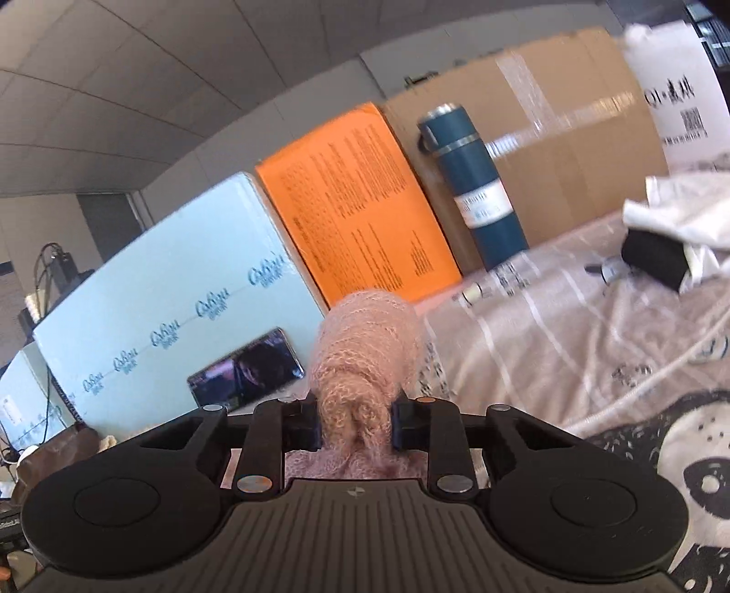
The spot at pixel [299, 291] nearer to the lens than the spot at pixel [500, 453]? Reply YES or NO.
NO
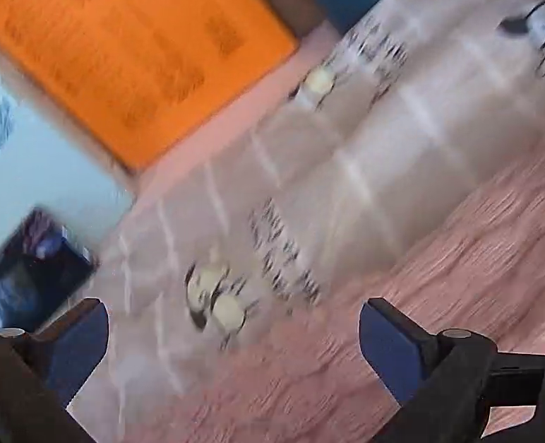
The spot at pixel [9, 311] nearer to the lens than the spot at pixel [221, 365]? Reply YES or NO.
NO
